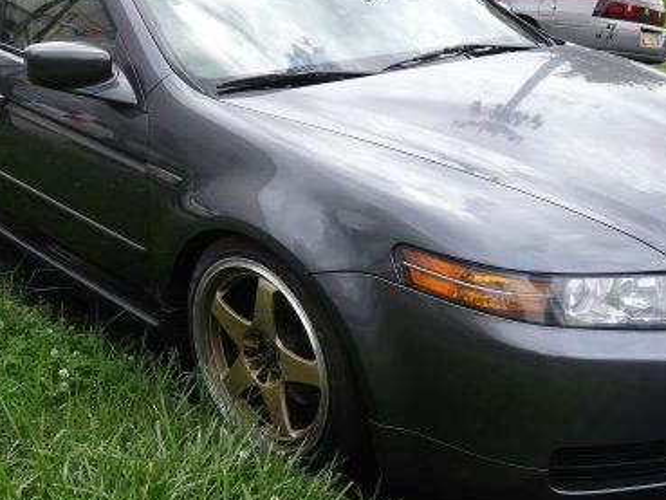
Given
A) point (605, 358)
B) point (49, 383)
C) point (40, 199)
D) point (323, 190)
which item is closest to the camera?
point (605, 358)

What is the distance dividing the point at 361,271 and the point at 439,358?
0.27 meters

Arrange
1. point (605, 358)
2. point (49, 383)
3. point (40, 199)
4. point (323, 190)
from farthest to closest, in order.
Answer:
point (40, 199), point (49, 383), point (323, 190), point (605, 358)

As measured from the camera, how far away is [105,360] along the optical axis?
9.94 feet

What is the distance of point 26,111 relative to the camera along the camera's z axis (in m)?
3.46

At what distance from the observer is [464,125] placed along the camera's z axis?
264 centimetres

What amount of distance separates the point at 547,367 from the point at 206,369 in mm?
1139

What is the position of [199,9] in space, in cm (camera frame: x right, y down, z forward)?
(-42, -75, 309)

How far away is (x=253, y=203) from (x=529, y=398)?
2.86 feet

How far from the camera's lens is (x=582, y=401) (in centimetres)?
204

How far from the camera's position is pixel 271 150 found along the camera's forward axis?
2555 mm

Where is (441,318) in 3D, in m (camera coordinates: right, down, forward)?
(0.23, 0.15, 2.14)

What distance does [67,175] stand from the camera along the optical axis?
3257 mm

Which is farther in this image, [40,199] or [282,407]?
[40,199]

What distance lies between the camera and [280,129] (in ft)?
8.58

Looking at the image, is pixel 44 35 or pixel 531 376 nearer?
pixel 531 376

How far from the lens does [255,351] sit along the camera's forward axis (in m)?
2.69

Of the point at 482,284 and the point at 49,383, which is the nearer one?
the point at 482,284

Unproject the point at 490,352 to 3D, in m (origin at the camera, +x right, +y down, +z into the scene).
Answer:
(0.33, 0.22, 2.08)

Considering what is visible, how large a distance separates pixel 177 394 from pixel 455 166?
3.42 feet

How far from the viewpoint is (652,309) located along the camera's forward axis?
2.10m

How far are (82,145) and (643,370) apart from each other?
1.91 metres

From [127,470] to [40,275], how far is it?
190cm
